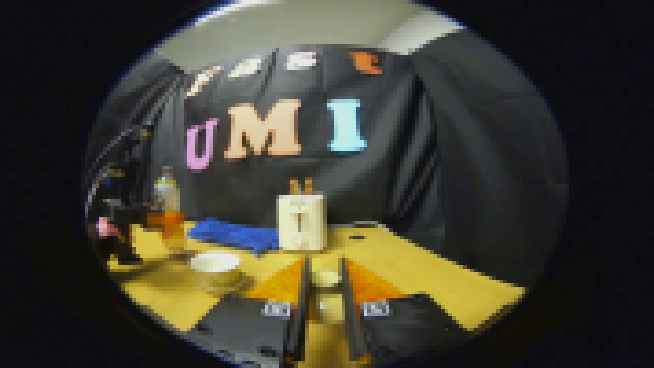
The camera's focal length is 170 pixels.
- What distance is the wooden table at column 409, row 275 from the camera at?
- approximately 25.4 cm
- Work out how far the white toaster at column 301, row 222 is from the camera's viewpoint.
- approximately 42.0 cm
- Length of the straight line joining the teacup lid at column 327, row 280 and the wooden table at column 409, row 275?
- approximately 24.6 cm
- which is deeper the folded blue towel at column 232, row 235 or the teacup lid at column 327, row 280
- the folded blue towel
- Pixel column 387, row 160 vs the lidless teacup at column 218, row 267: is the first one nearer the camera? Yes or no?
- no
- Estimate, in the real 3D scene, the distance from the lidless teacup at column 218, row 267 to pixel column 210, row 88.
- approximately 127.8 cm
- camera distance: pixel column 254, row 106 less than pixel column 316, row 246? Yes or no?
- no
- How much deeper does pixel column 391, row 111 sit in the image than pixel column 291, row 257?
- approximately 33.2 cm
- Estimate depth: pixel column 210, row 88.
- approximately 74.5 cm
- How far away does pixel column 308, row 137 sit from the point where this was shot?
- approximately 76.9 cm
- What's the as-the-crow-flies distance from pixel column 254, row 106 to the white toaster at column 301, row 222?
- approximately 76.0 cm
